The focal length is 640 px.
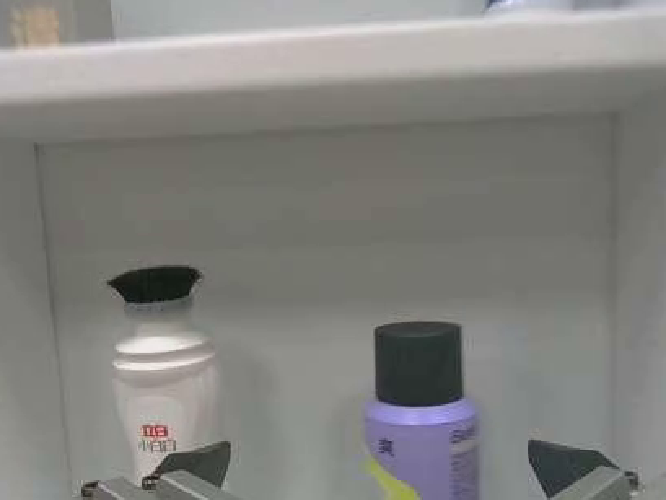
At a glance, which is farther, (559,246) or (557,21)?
(559,246)

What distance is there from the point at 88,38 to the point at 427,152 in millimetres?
150

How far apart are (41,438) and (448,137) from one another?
23.1 cm

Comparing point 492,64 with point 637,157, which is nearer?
point 492,64

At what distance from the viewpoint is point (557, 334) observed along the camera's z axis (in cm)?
29.2

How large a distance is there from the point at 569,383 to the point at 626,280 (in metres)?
0.055

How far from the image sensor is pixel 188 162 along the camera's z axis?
303 mm

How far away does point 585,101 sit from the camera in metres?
0.263

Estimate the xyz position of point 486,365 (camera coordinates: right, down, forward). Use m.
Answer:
(0.071, 0.054, 0.295)

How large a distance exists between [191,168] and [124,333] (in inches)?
3.31

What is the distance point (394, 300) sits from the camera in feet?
0.979

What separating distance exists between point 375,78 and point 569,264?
13.5 cm

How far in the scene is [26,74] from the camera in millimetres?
224

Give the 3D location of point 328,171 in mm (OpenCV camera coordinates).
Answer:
(-2, -35, 299)

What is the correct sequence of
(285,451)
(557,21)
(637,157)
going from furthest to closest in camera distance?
1. (285,451)
2. (637,157)
3. (557,21)

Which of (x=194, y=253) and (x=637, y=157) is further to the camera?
(x=194, y=253)

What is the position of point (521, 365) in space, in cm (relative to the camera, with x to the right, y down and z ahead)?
(8.8, 5.4, 29.3)

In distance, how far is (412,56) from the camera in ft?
0.710

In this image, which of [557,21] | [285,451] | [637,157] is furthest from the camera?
[285,451]

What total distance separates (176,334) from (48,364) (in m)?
0.097

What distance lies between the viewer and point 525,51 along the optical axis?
0.212 meters

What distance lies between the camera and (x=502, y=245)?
0.294m

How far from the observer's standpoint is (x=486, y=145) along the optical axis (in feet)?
0.962
